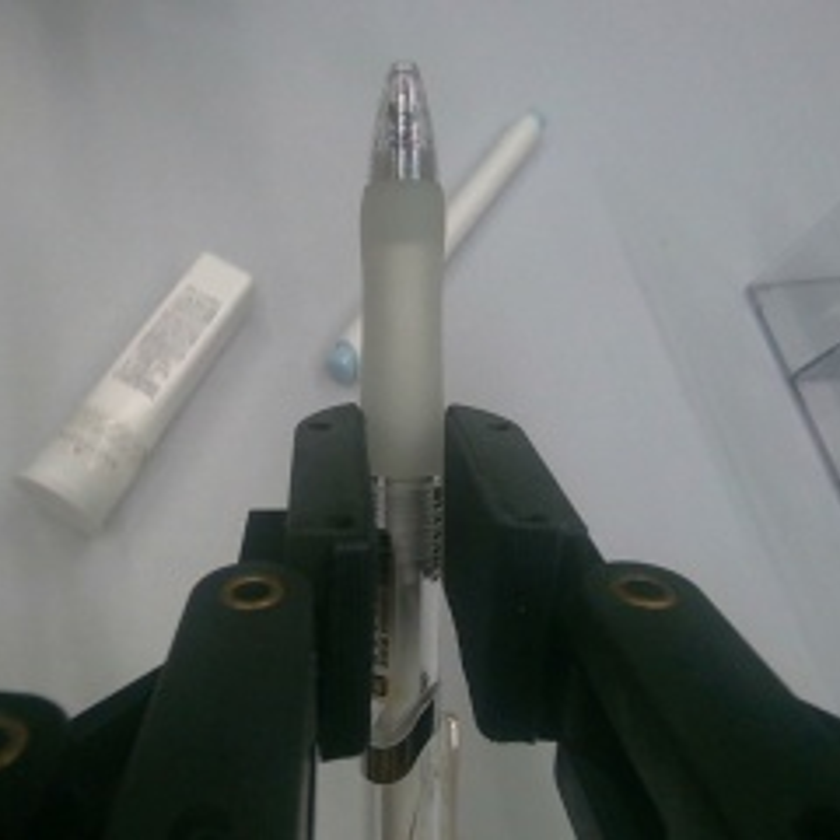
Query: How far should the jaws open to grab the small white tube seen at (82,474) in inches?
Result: About 0.8 inches
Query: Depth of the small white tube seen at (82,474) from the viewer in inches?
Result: About 7.7 inches
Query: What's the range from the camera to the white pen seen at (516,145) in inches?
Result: About 11.5 inches
